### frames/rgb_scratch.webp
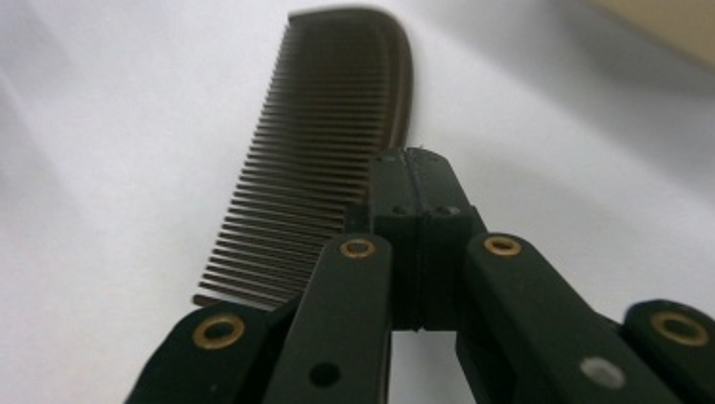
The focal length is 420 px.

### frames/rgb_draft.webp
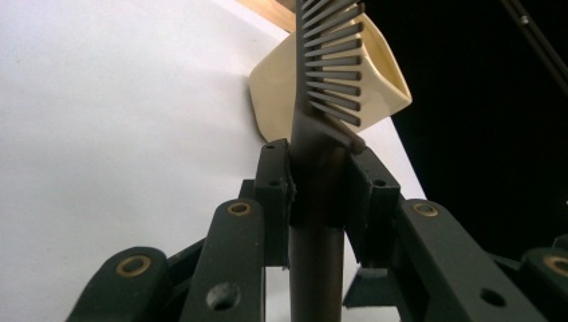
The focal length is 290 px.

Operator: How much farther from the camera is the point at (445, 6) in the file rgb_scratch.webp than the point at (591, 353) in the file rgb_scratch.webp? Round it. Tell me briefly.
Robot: Estimated 9 centimeters.
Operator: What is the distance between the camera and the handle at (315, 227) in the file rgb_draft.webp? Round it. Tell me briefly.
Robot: 9 centimeters, roughly.
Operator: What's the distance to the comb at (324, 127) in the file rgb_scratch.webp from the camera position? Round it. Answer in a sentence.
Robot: The depth is 13 centimeters.
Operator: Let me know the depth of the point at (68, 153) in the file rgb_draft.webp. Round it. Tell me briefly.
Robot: 14 centimeters, roughly.
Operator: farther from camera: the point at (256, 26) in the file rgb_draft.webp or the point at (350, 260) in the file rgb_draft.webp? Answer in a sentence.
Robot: The farther one is the point at (256, 26) in the file rgb_draft.webp.
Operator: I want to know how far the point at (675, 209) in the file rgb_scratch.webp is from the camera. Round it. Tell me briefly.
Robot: Depth: 10 centimeters.
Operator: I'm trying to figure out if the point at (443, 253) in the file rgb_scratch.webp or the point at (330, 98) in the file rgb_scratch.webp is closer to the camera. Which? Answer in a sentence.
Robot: Pretty sure it's the point at (443, 253) in the file rgb_scratch.webp.
